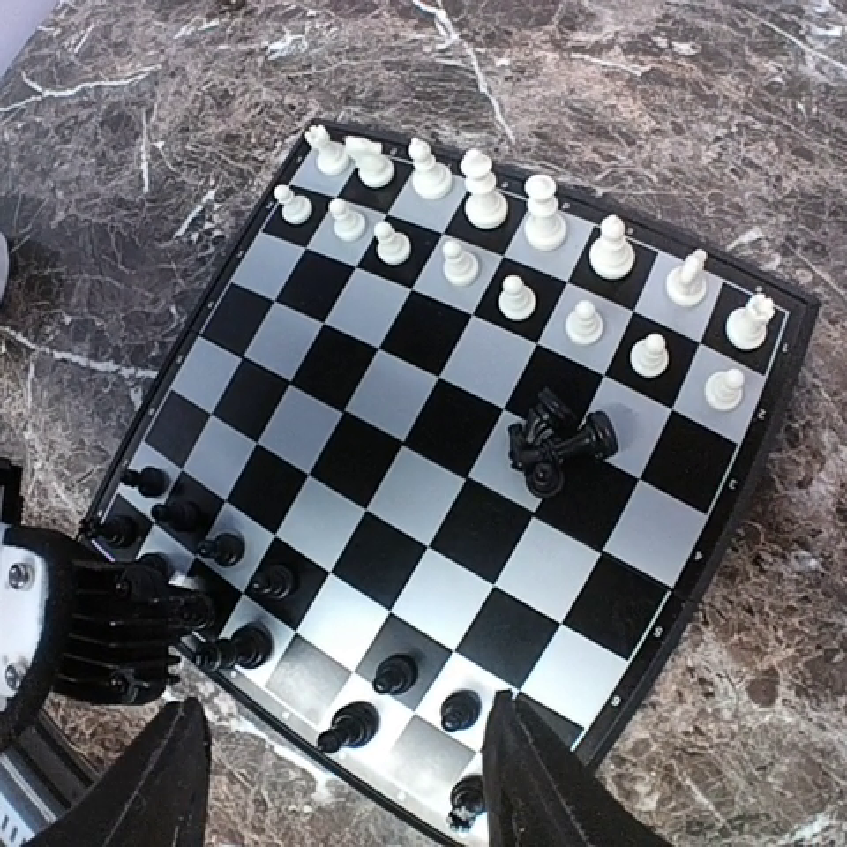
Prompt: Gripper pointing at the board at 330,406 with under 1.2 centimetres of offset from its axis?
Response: nope

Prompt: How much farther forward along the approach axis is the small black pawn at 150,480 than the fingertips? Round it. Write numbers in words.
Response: nineteen centimetres

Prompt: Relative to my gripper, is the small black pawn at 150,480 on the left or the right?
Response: left

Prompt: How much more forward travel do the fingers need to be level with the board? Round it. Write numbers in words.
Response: nineteen centimetres

